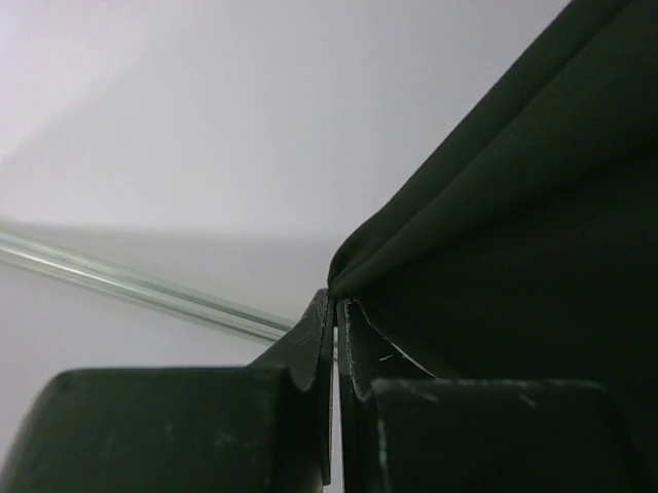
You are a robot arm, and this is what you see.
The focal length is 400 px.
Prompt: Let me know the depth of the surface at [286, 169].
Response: 40.4 cm

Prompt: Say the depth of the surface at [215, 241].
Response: 47.7 cm

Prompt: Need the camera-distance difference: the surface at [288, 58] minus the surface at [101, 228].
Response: -14.5 cm

